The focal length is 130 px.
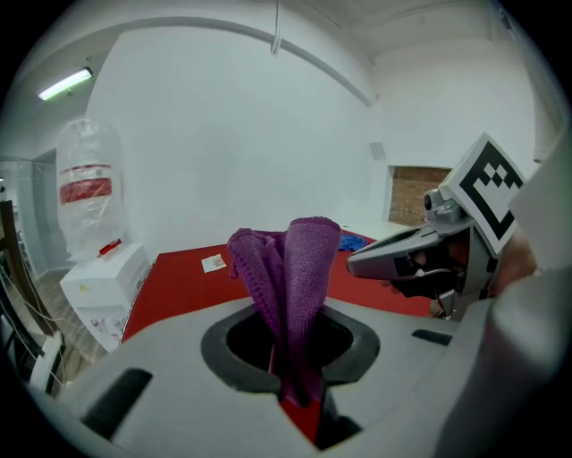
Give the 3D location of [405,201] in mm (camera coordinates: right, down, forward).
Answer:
(1475, -330, 1346)

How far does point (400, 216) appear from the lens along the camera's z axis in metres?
1.425

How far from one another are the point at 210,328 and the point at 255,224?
2.403 ft

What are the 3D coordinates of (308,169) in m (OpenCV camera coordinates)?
(0.150, -0.401, 0.873)

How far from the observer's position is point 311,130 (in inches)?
31.69

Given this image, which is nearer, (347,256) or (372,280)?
(372,280)

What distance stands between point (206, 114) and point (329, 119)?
2.849 ft

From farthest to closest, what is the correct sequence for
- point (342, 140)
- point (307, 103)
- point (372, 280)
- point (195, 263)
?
point (342, 140) > point (307, 103) > point (195, 263) > point (372, 280)

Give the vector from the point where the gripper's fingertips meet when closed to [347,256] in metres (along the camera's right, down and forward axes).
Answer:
(0.285, 0.083, 0.505)

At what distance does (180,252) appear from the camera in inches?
21.93

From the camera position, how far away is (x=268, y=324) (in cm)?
7.0

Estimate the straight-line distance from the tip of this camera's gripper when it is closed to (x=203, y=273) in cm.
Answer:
46.9

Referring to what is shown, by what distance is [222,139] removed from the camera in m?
0.554

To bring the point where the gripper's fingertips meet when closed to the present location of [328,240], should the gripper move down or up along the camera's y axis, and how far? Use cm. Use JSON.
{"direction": "up", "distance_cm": 4.6}

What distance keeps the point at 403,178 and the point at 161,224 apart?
226.1cm

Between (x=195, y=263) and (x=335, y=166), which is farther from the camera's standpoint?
(x=335, y=166)

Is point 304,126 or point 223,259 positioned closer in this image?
point 223,259

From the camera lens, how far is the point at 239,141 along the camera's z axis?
60.0 cm

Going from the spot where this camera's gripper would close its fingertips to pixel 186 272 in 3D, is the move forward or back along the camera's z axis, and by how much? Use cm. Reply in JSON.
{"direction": "forward", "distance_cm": 31.9}

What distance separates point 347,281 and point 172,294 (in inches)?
22.57

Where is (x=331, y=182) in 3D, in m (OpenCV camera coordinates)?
(0.353, -0.368, 1.015)

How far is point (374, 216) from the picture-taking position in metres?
1.461

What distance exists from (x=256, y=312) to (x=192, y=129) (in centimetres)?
77.0

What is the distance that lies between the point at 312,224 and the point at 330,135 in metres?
1.134

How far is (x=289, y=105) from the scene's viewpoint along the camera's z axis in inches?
26.55

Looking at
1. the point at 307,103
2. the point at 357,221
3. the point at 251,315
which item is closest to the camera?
the point at 251,315

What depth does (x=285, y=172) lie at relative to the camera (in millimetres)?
786
